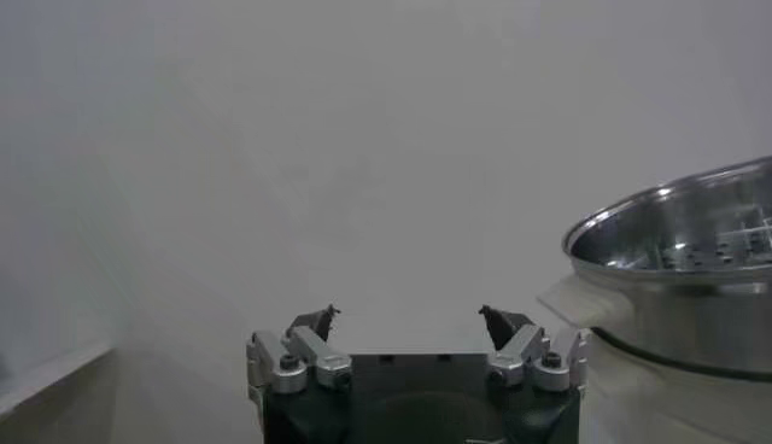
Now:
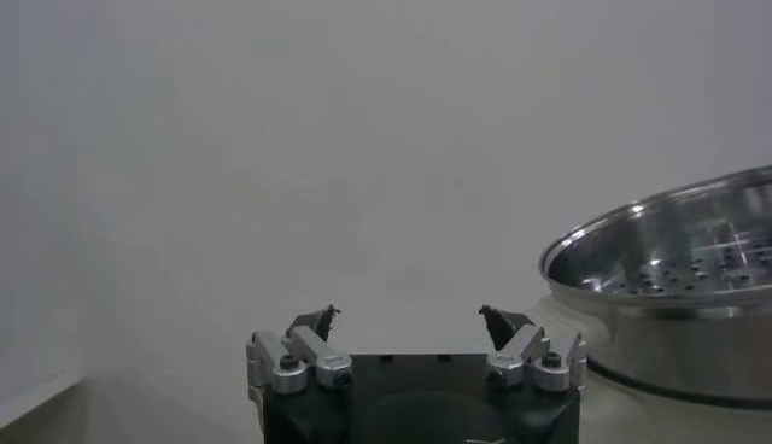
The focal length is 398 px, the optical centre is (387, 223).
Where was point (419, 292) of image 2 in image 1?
[438, 273]
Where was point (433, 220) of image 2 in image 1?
[454, 202]
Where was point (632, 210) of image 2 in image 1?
[659, 193]
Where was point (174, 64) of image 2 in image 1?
[202, 44]
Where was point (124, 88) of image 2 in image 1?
[154, 68]
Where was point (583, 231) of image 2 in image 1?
[607, 213]
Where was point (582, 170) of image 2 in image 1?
[605, 155]
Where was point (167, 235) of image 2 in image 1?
[193, 212]
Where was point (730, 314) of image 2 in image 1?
[756, 290]
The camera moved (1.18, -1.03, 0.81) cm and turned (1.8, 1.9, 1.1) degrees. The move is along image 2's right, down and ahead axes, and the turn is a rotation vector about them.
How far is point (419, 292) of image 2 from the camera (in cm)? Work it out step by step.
Match in image 1: (438, 273)
Lens distortion: small
With the camera's turn undone = (438, 273) rotated by (-1.8, -1.9, -1.1) degrees = (426, 285)
Parallax in x = 426 - 419 = 7 px, too small to triangulate
Depth: about 62.1 cm
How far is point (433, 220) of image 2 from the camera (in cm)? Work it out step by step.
Match in image 1: (454, 202)
Lens distortion: small
With the camera's turn undone = (454, 202) rotated by (-1.8, -1.9, -1.1) degrees = (440, 213)
Parallax in x = 440 - 433 = 7 px, too small to triangulate
Depth: about 60.7 cm
